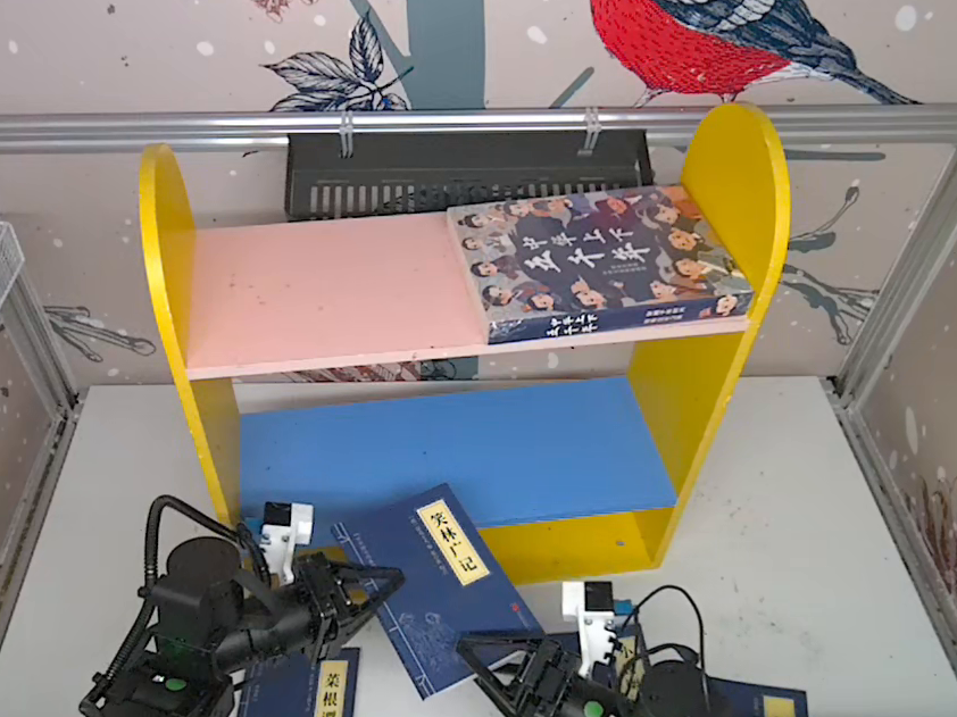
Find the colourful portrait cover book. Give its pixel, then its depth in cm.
(615, 260), 73.4 cm
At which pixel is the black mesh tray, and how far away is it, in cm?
(382, 175), 96.2 cm
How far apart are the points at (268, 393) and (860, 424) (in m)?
0.89
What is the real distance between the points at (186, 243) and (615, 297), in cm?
40.8
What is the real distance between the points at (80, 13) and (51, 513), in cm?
60.2
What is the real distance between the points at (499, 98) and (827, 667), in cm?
75.6
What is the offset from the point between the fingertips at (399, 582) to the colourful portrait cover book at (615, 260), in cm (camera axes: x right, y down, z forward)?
19.3, -29.2, -4.0
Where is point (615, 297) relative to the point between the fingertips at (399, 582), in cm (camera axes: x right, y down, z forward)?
18.5, -25.3, -7.2
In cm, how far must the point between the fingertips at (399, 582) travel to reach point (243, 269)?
32.5
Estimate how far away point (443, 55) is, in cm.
91.9
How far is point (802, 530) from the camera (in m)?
1.08
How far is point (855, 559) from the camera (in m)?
1.05
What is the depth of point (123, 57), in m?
0.91
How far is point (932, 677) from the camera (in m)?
0.94
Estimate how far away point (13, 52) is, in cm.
89.3
